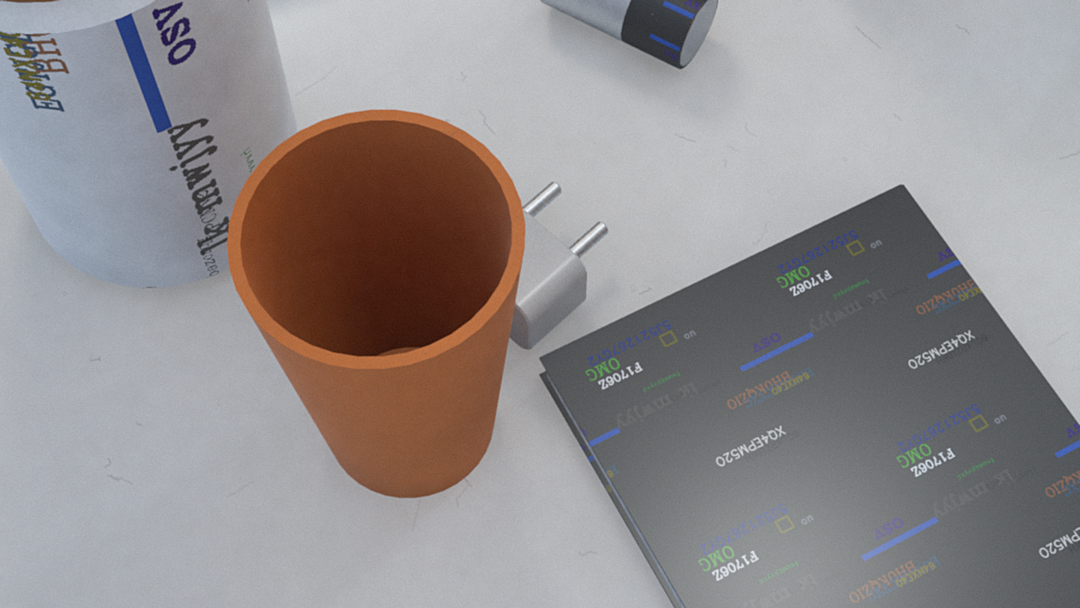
> How far apart are the surface at (950, 581) and the cup at pixel (383, 282) in real space, point to point, in cm? Answer in JSON.
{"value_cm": 16.8}
> So how far is the surface at (970, 299) from the surface at (419, 498), in cm? Answer in JSON.
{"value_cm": 16.5}
> The cup at pixel (383, 282) — depth, in cm? Answer in JSON.
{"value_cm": 45.1}
> Work out how far the surface at (1024, 557) is from the camera's viewpoint. Answer in cm. Answer in JSON.
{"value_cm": 44.2}
> camera to the surface at (1068, 573) distance pls
Answer in cm. Answer in JSON.
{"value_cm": 44.0}
> Range to the surface at (950, 581), in cm? Answer in JSON.
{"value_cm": 43.9}
> Along the viewing direction, how far away is the surface at (970, 299), in cm? Answer in JSON.
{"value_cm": 47.7}
